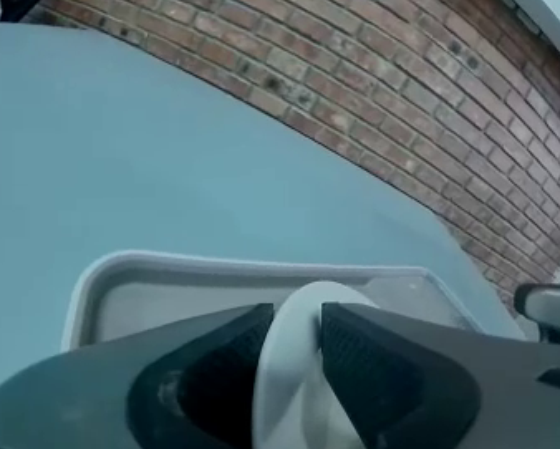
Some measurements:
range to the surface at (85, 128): 20.4 cm
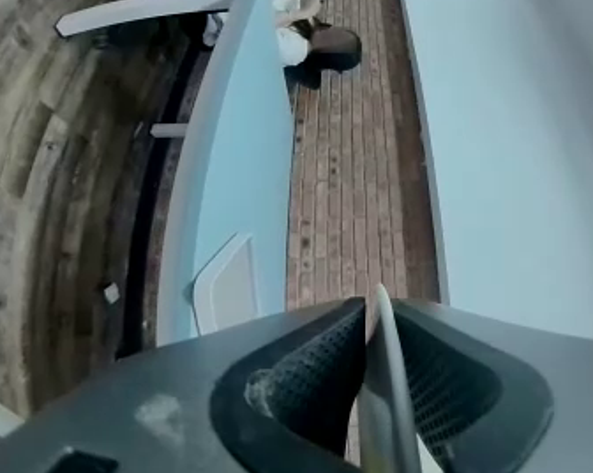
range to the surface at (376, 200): 119.9 cm
